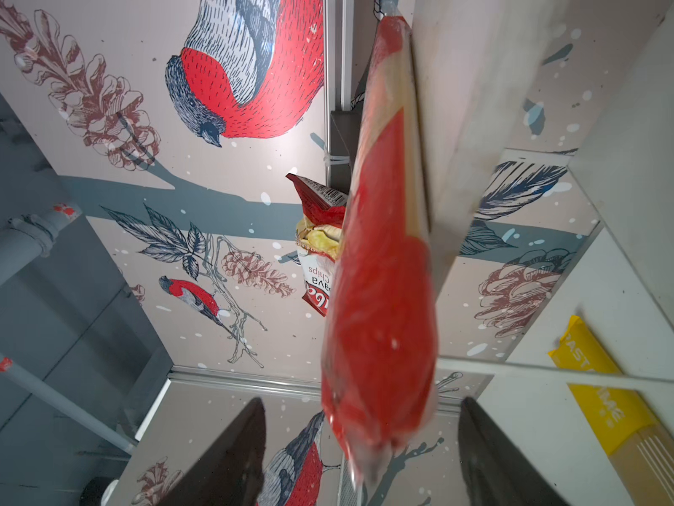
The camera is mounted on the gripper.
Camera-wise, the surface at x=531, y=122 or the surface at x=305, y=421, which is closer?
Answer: The surface at x=531, y=122.
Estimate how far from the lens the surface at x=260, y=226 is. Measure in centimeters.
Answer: 57.3 centimetres.
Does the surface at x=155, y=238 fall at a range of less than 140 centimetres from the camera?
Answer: Yes.
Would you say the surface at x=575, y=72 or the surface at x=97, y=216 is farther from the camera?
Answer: The surface at x=97, y=216.
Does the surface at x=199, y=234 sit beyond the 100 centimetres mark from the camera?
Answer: No.
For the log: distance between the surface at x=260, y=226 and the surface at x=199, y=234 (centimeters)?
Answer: 13.9 centimetres.
